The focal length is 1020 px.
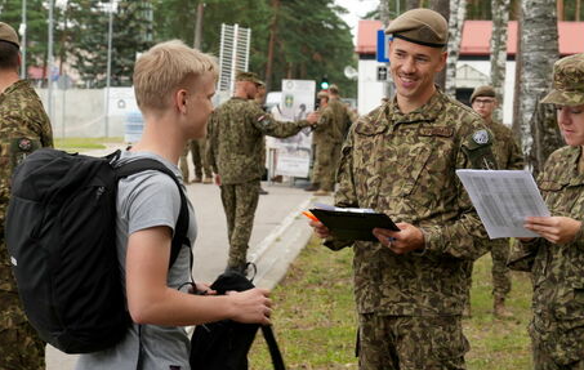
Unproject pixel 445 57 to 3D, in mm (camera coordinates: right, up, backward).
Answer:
(668, 556, -4412)

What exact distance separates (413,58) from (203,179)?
20045mm

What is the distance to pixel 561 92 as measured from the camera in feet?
13.2

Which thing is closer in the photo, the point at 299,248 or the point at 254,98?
the point at 254,98

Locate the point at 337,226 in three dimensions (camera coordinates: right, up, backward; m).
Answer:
(0.18, -0.16, -4.02)

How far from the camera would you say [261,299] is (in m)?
3.13

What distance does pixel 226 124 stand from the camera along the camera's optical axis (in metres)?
11.6

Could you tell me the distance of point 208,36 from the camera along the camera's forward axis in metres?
68.6

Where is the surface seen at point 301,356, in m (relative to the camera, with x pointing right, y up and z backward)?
(0.07, -1.31, -7.75)

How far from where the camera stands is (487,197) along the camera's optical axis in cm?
381

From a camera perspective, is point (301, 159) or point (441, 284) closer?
point (441, 284)

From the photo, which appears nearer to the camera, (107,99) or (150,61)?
(150,61)

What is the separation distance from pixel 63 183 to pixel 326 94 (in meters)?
19.1

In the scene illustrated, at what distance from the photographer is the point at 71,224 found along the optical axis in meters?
2.90

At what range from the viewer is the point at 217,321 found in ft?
10.3

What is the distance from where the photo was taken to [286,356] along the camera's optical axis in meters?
7.75

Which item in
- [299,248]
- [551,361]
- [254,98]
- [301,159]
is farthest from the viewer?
[301,159]

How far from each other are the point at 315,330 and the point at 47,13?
7456 centimetres

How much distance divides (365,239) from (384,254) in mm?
257

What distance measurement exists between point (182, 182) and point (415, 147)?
1.52 meters

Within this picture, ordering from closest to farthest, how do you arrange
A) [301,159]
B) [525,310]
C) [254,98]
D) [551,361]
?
[551,361] → [525,310] → [254,98] → [301,159]

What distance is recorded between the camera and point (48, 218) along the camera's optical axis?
292cm

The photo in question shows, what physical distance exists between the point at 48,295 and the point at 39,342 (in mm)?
1743
